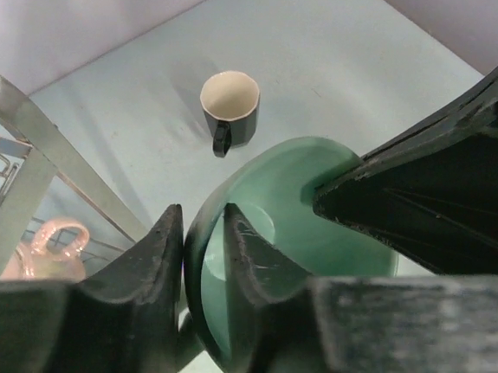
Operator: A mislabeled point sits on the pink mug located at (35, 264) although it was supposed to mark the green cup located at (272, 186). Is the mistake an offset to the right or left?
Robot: Left.
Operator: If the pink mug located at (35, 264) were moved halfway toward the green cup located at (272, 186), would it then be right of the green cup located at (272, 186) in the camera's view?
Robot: No.
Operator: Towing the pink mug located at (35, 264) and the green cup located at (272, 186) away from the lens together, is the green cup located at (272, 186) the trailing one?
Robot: Yes.
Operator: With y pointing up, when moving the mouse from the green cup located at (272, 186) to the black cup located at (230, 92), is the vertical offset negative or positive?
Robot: Positive.
